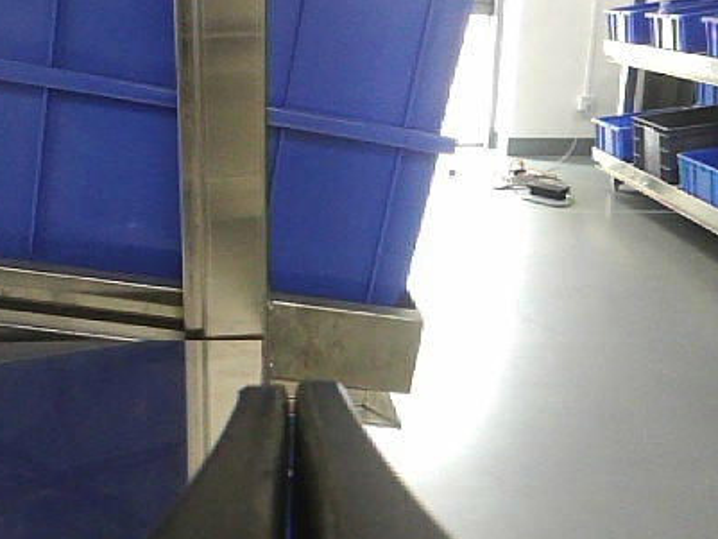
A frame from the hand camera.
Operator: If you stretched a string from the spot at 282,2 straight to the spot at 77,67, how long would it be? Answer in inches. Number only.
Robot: 6.7
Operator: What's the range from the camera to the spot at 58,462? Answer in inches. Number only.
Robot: 18.9
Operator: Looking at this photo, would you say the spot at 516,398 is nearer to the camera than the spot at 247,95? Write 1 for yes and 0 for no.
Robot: 0
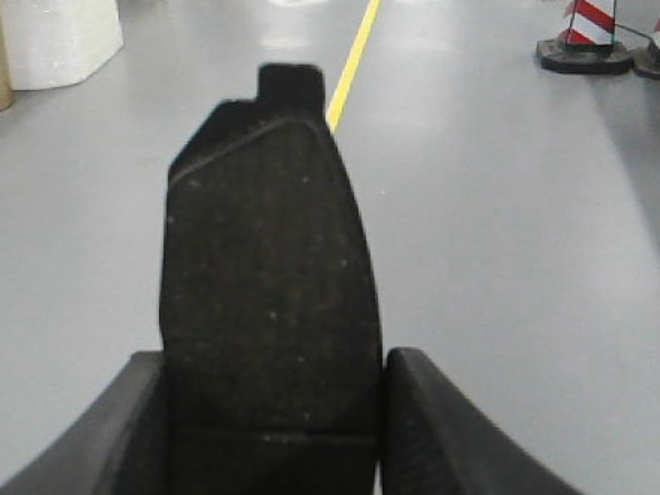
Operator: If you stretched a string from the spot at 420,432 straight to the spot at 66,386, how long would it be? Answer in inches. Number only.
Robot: 64.8
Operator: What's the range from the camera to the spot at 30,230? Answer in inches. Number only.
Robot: 86.7
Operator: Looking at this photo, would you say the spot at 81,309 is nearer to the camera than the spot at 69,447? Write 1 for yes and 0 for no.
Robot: 0
